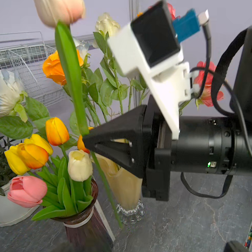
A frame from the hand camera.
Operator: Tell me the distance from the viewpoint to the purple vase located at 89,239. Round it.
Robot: 37 cm
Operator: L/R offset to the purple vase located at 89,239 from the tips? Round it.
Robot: Left by 12 cm
